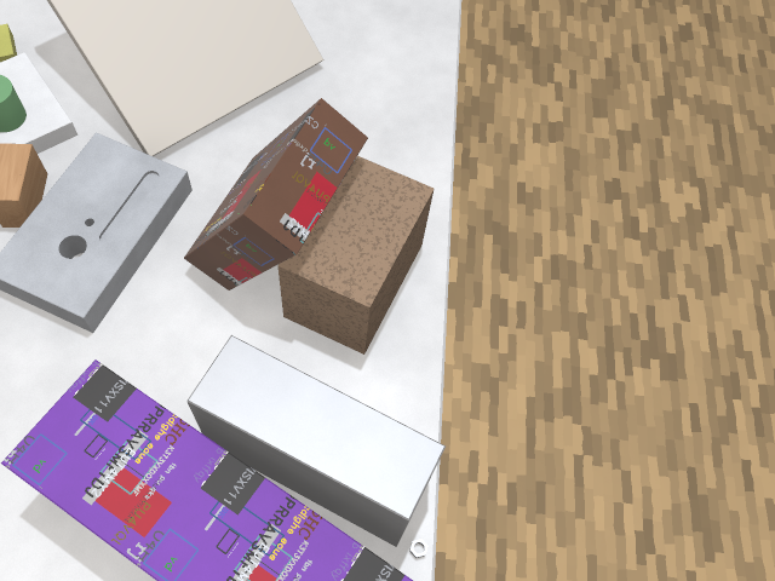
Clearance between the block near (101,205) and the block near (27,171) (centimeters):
0.5 centimetres
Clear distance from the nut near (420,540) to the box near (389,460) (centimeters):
0.7 centimetres
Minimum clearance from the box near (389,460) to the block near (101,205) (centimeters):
10.6 centimetres
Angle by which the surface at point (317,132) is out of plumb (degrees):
60°
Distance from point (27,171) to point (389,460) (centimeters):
32.4 centimetres
